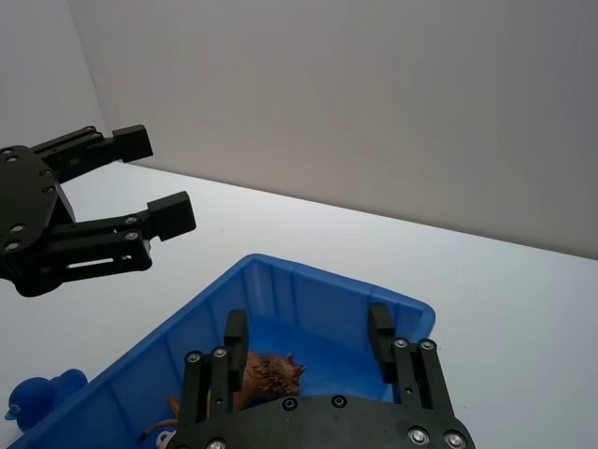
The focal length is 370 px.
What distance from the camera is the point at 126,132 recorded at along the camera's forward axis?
0.686 ft

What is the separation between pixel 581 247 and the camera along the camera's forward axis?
43.0 centimetres

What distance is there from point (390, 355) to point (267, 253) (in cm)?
34.7

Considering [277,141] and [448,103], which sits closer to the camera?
[448,103]

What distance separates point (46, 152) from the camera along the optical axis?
0.620 feet

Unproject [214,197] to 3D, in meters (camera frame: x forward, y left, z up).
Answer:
(0.616, 0.139, 0.046)

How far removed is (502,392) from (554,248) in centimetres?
23.9

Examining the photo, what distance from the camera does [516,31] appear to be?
37.2 centimetres

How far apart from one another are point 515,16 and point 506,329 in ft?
1.018

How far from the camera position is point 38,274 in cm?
14.8

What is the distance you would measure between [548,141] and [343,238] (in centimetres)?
25.6

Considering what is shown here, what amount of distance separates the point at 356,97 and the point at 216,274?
0.288m

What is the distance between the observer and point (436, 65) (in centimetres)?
42.2

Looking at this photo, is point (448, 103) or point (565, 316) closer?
point (565, 316)

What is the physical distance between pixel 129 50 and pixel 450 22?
1.707 feet

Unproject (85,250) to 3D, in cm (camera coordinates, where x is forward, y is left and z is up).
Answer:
(15.2, 8.8, -1.0)

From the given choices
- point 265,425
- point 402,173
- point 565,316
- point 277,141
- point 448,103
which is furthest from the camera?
point 277,141

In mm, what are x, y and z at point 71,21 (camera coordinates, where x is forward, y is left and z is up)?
(657, 407, 368)

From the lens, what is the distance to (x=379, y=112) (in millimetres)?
472

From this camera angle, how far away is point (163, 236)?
0.171m

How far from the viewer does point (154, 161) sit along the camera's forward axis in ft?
2.454

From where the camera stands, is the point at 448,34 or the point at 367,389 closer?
the point at 367,389

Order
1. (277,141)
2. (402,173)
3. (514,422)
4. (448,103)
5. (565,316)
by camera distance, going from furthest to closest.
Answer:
(277,141)
(402,173)
(448,103)
(565,316)
(514,422)
